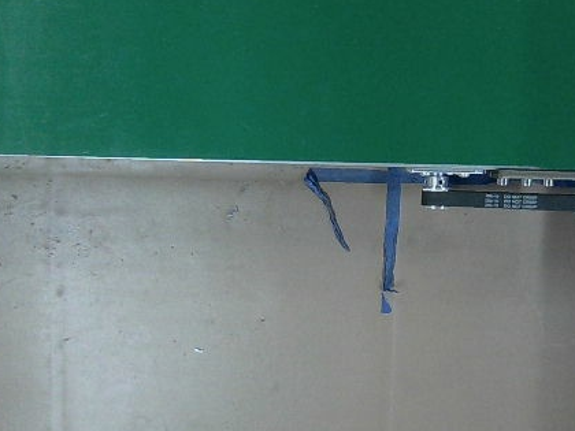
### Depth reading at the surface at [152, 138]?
40.0 centimetres from the camera.

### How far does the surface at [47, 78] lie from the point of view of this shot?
It's roughly 40.3 centimetres from the lens.

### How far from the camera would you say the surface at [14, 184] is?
Estimated at 48.1 centimetres.

